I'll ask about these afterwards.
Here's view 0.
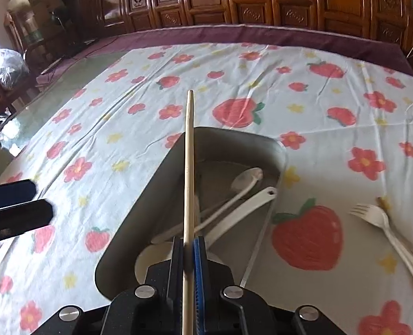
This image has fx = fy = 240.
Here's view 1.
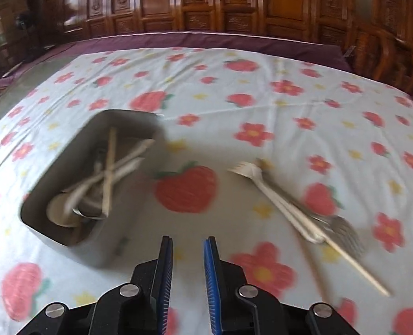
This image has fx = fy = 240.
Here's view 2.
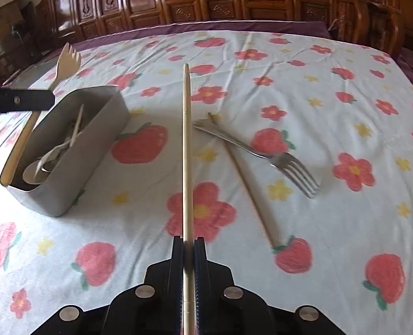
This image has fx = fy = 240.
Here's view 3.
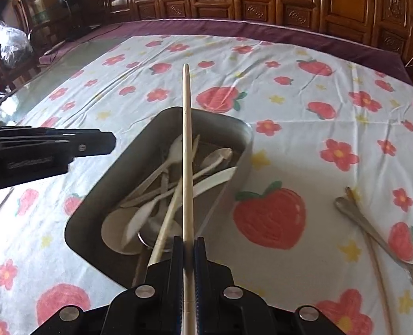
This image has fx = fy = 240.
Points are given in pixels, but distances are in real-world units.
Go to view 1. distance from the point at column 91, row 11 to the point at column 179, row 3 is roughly 64.7 cm
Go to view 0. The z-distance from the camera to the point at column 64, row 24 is 126.7 cm.
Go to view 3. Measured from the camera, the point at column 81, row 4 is 136.4 cm away.
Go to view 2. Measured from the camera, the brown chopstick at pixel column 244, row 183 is 25.0 cm away.
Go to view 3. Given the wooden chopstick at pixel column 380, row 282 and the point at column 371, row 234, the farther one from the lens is the point at column 371, row 234.
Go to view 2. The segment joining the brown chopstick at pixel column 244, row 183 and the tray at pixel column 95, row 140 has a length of 19.4 cm.
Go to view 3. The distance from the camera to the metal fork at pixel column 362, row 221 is 22.5 cm.
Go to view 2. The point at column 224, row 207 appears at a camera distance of 23.4 cm.
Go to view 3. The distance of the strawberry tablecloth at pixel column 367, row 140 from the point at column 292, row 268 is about 23.4 cm.
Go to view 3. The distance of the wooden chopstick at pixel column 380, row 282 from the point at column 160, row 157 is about 30.4 cm.
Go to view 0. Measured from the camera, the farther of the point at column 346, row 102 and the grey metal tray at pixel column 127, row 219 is the point at column 346, row 102.
